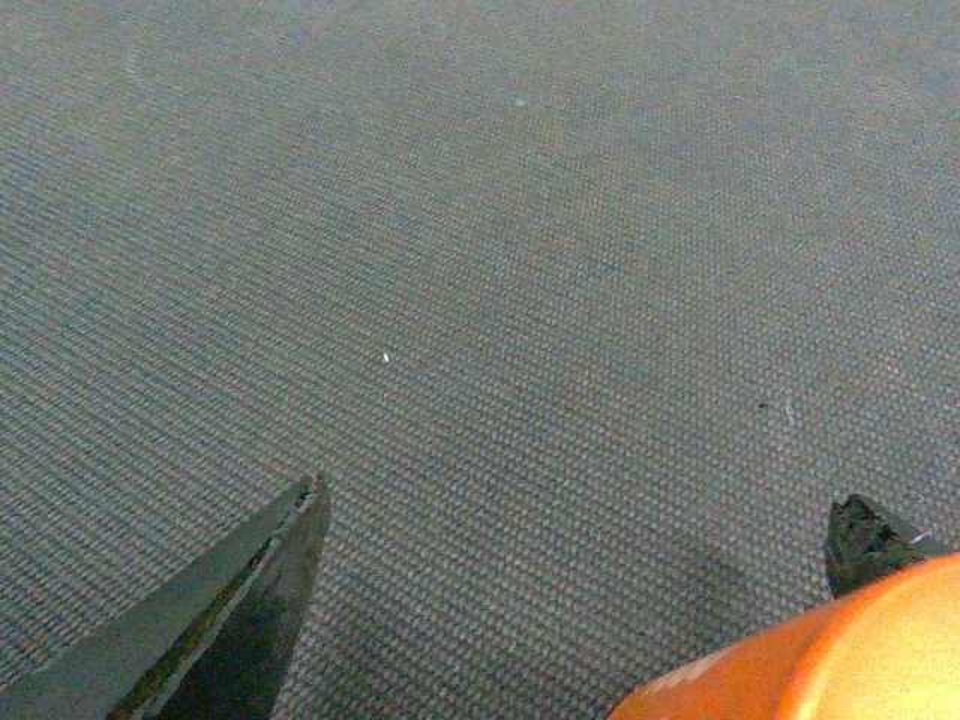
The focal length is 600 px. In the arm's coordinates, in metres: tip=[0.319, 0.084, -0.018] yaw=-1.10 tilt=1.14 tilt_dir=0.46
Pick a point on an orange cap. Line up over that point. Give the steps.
Orange cap: at (818, 660)
Spot straight below the gripper: (528, 558)
Offset right in the image: about 0.019 m
Offset up in the image: about -0.031 m
Image right, in the arm's axes = (cos(yaw), sin(yaw)) = (cos(-1.10), sin(-1.10)) = (0.454, -0.891)
Image up, in the arm's axes = (-sin(yaw), cos(yaw)) = (0.891, 0.454)
Move = offset right * image right + offset up * image up = 0.019 * (0.454, -0.891) + (-0.031) * (0.891, 0.454) = (-0.019, -0.031) m
Target = tip + move = (0.319, 0.084) + (-0.019, -0.031) = (0.300, 0.053) m
Distance to move = sqrt((-0.019)^2 + (-0.031)^2) = 0.036 m
Lined up before the move (within 0.02 m)? 0.036 >= 0.02, so no
